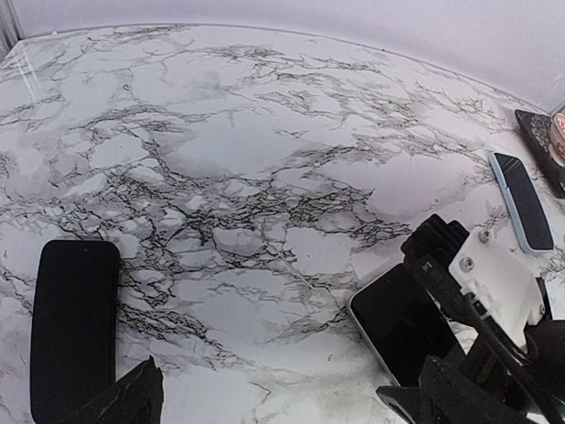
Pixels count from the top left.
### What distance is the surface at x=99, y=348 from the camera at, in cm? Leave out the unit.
17.4

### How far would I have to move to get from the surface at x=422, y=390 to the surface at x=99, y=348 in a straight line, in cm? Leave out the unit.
19.8

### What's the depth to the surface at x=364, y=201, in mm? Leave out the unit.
284

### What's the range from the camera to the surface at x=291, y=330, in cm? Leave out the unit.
21.6

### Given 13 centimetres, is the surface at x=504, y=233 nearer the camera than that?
No

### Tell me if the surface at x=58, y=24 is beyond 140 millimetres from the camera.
Yes

